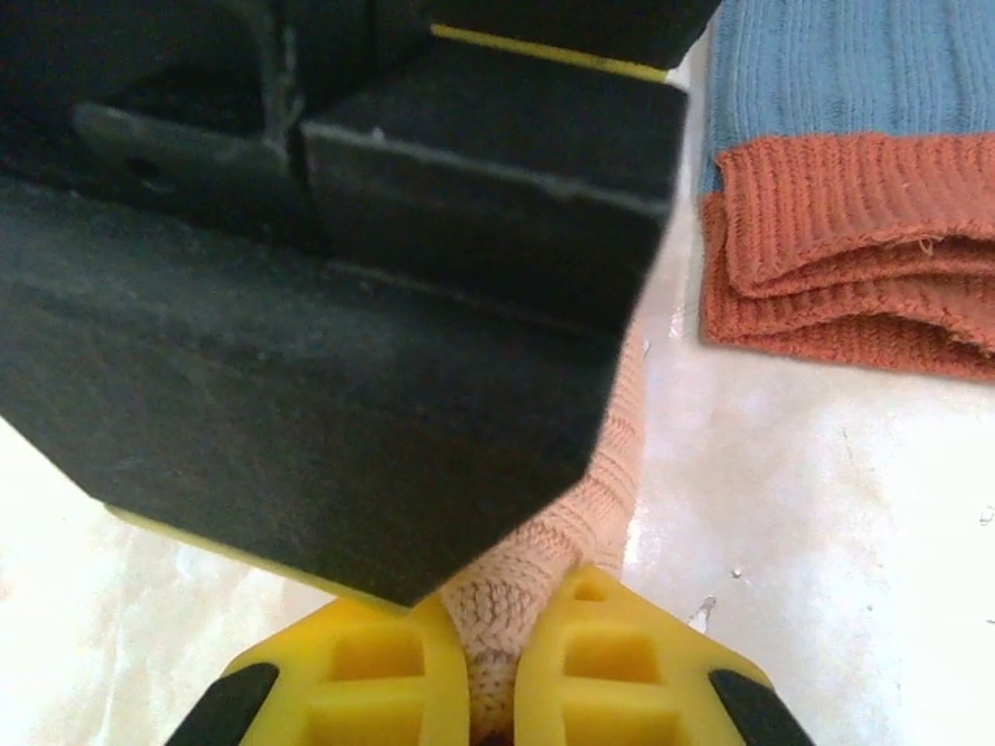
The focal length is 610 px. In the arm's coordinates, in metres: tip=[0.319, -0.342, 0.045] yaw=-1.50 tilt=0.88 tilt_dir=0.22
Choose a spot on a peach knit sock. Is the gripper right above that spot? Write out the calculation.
Peach knit sock: pixel (495, 599)
Where the gripper would land: (492, 601)
Error right in the picture ~ 0.004 m
Error up in the picture ~ 0.000 m
Picture right, in the arm's axes = (cos(yaw), sin(yaw)) = (cos(-1.50), sin(-1.50)) = (0.071, -0.997)
Picture up, in the arm's axes = (-sin(yaw), cos(yaw)) = (0.997, 0.071)
Move = error right * picture right + error up * picture up = 0.004 * (0.071, -0.997) + 0.000 * (0.997, 0.071) = (0.000, -0.004) m
Goal = tip + move = (0.319, -0.342) + (0.000, -0.004) = (0.319, -0.346) m
Length of the move = sqrt(0.000**2 + (-0.004)**2) = 0.004 m
Lined up (within 0.02 m)? 0.004 < 0.02, so yes
